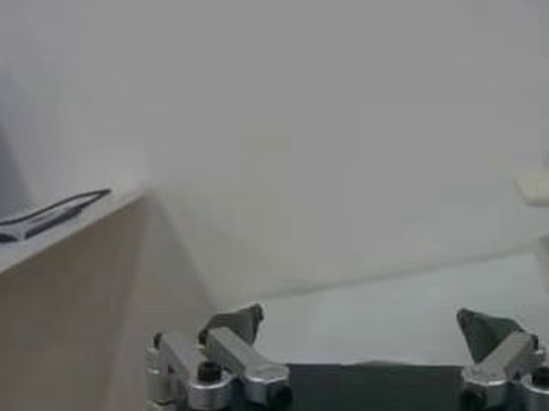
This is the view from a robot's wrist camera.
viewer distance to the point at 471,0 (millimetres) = 589
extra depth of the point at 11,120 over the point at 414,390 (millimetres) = 667
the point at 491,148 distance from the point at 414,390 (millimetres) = 554
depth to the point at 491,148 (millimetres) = 629
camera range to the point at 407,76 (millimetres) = 635
